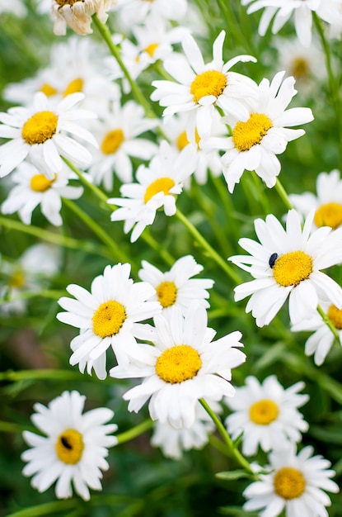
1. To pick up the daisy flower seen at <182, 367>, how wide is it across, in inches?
~1.7 inches
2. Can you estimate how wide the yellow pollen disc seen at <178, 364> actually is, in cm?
~1.6 centimetres
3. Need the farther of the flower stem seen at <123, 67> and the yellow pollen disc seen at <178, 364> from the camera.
the flower stem
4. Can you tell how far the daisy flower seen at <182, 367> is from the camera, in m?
~0.348 metres
